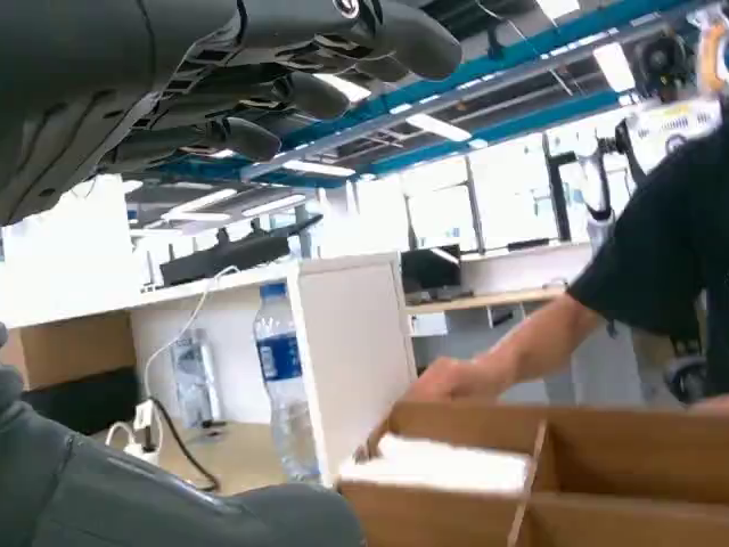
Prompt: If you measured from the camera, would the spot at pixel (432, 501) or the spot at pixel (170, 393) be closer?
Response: the spot at pixel (432, 501)

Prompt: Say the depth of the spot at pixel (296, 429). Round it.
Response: 58 centimetres

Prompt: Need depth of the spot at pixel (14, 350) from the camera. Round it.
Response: 92 centimetres

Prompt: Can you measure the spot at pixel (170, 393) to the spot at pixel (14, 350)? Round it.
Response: 31 centimetres

